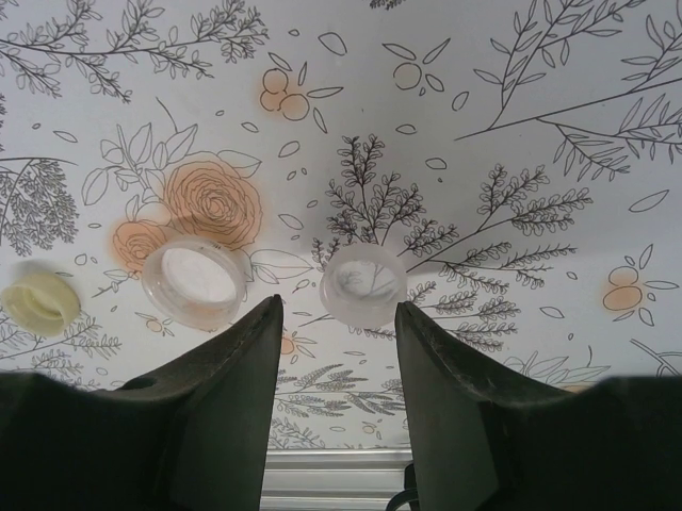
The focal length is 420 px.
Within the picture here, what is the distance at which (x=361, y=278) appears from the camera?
0.166 m

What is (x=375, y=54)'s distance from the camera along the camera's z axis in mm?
124

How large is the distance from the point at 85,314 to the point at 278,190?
12.7 cm

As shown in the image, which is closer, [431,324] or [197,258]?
[431,324]

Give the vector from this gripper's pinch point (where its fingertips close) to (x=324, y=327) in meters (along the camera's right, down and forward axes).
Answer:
(-0.006, 0.013, 0.035)

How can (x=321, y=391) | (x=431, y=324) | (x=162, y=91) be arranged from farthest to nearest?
(x=321, y=391), (x=162, y=91), (x=431, y=324)

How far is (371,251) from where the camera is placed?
16.0 cm

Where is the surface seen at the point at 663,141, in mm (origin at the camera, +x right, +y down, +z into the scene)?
(96, -34, 124)

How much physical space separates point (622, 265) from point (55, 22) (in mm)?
207

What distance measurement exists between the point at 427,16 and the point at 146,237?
134 mm

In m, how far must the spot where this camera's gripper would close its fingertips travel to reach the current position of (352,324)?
0.031

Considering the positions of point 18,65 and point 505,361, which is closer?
point 18,65

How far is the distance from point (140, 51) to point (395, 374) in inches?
6.36

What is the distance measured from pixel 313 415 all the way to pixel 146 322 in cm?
9.6

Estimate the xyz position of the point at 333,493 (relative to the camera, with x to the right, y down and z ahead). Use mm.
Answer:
(-6, 148, 256)

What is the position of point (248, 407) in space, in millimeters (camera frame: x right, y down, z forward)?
(-22, 35, 96)

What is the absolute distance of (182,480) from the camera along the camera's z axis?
0.063 metres

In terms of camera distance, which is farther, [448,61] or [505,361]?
[505,361]

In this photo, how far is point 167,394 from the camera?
0.207ft

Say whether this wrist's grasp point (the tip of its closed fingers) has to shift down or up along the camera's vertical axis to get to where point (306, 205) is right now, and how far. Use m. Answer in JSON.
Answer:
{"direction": "up", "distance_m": 0.037}

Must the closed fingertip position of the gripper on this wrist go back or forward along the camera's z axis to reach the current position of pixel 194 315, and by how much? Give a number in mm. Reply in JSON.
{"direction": "forward", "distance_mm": 34}

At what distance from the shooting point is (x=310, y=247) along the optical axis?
0.536 feet

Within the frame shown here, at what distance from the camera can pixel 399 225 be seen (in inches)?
6.00

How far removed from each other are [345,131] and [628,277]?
0.113 metres

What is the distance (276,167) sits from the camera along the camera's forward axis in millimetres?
148

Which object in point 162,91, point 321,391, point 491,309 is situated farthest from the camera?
point 321,391

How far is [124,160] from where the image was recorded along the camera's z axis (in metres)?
0.156
